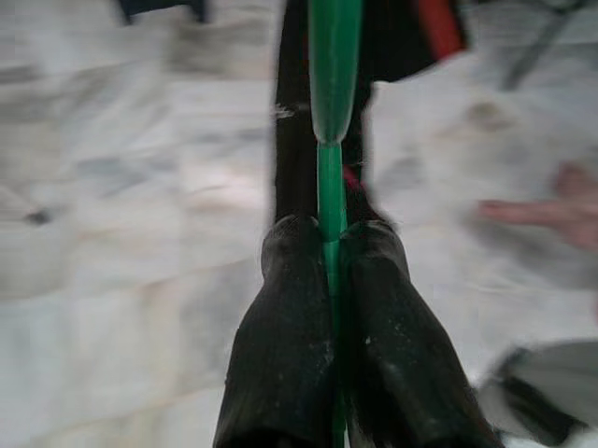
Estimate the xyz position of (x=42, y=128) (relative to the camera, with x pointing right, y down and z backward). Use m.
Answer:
(-0.658, -0.256, -0.958)

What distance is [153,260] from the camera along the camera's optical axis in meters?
0.83

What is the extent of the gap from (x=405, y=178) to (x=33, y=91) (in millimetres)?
1009

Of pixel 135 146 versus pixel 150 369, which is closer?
pixel 150 369

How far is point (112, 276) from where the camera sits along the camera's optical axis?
0.82m

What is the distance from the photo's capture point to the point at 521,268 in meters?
0.83

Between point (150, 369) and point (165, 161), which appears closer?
point (150, 369)

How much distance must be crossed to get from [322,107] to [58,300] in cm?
91.9

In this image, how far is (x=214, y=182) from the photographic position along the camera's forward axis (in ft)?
2.94

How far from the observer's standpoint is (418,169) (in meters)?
0.91

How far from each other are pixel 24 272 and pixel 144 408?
1.329ft

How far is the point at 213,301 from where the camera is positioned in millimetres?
808

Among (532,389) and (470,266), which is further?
(470,266)

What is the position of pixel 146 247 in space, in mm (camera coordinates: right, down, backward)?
(-342, 45, -842)

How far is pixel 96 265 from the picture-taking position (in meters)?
0.83

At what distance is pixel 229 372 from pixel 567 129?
1.16 metres

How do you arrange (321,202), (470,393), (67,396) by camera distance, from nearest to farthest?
(470,393)
(321,202)
(67,396)

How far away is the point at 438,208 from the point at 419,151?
0.16 m

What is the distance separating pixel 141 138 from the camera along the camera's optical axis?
0.94 metres

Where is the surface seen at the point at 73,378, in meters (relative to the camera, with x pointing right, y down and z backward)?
(-0.467, 0.312, -0.774)

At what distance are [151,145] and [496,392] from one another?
2.875 feet

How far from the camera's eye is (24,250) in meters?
0.84

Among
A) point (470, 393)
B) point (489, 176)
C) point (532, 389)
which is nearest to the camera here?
point (470, 393)
